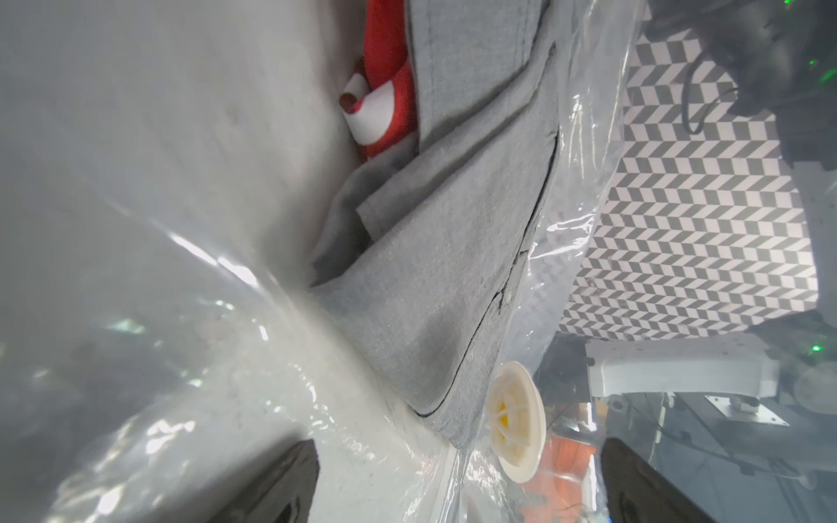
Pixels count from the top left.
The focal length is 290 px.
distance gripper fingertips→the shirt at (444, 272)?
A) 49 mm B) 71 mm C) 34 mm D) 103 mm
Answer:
A) 49 mm
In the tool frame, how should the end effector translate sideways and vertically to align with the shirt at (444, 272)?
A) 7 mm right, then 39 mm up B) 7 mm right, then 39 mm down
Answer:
A) 7 mm right, then 39 mm up
